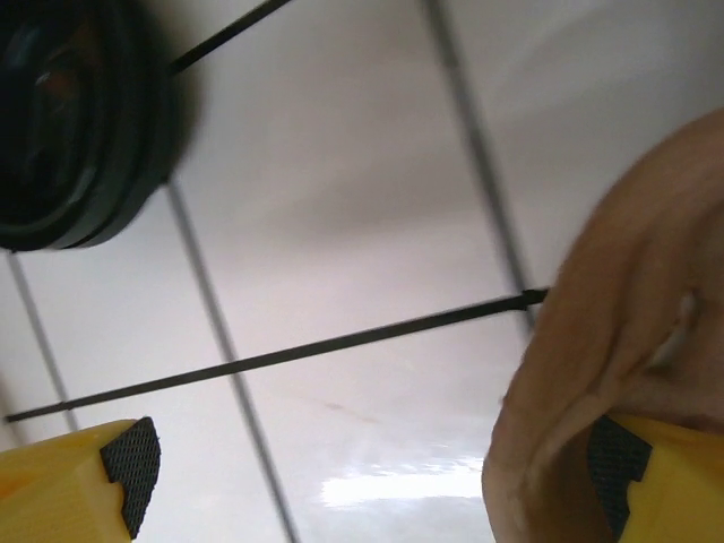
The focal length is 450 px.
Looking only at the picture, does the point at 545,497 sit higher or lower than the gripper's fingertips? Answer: lower
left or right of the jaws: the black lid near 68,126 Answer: left
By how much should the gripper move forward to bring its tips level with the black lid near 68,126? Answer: approximately 81 mm
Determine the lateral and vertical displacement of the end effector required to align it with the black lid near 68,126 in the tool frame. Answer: 97 mm left and 52 mm up
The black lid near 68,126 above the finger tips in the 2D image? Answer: yes
